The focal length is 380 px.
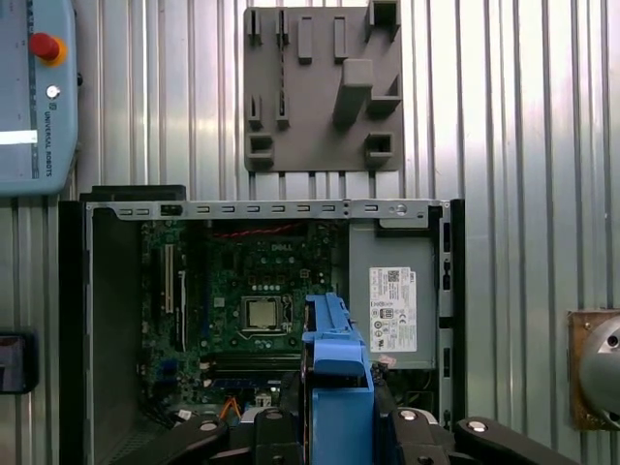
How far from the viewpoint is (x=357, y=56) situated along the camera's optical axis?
19.62 inches

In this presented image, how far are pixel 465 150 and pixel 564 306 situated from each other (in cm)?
24.7

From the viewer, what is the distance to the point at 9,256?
50.5 centimetres

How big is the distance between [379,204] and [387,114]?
0.215 meters

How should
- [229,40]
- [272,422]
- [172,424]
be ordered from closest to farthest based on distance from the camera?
[272,422] → [172,424] → [229,40]

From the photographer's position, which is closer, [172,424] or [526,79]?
[172,424]

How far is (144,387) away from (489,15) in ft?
2.186

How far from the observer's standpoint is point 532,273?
508mm

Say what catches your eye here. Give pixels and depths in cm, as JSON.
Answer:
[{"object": "blue plastic carrier", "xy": [336, 364], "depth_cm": 13.6}]

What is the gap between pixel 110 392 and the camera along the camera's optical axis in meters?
0.386

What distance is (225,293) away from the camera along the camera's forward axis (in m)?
0.490

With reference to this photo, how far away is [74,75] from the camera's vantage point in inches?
18.36

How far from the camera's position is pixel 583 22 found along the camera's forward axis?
510mm

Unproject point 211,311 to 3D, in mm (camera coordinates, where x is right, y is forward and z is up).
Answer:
(-126, 489, -95)

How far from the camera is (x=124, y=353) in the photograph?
1.393ft

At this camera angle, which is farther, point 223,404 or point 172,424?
point 223,404

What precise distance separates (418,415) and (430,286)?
250 millimetres

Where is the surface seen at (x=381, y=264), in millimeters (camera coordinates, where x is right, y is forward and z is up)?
(65, 350, -26)
